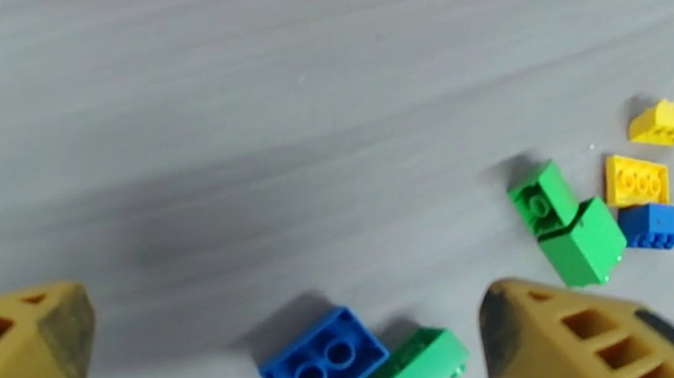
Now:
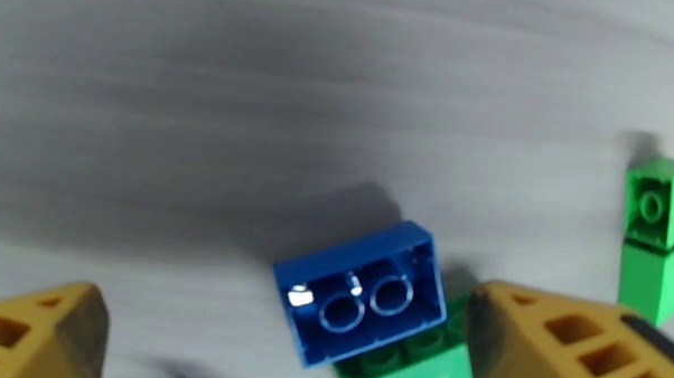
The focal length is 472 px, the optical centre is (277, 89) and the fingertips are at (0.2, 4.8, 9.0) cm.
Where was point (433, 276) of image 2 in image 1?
[364, 330]
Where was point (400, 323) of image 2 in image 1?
[357, 369]
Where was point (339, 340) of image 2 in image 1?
out of view
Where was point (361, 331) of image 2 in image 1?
out of view
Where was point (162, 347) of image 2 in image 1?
out of view
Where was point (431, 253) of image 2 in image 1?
[352, 316]
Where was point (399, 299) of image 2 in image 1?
[347, 354]
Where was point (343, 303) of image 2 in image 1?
[309, 370]
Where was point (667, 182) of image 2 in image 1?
[536, 183]
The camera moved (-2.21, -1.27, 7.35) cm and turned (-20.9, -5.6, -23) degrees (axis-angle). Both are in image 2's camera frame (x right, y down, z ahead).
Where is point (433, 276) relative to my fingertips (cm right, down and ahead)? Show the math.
Same point in image 1: (364, 330)
Lens distortion: too large to triangulate
Depth by eye: about 12.7 cm
Right of the camera: about 4.7 cm
Down from the camera: about 5.6 cm
From the fingertips = (right, down, depth) - fingertips = (4.7, 5.6, 12.7) - (0.2, 4.8, 9.0) = (4.5, 0.8, 3.7) cm
Between the fingers? no
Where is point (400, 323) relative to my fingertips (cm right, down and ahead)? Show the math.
Same point in image 1: (357, 369)
Lens distortion: too large to triangulate
Depth by eye: about 12.8 cm
Right of the camera: about 3.8 cm
Down from the camera: about 7.3 cm
From the fingertips = (right, down, depth) - fingertips = (3.8, 7.3, 12.8) - (0.2, 4.8, 9.0) = (3.6, 2.5, 3.8) cm
Between the fingers? no
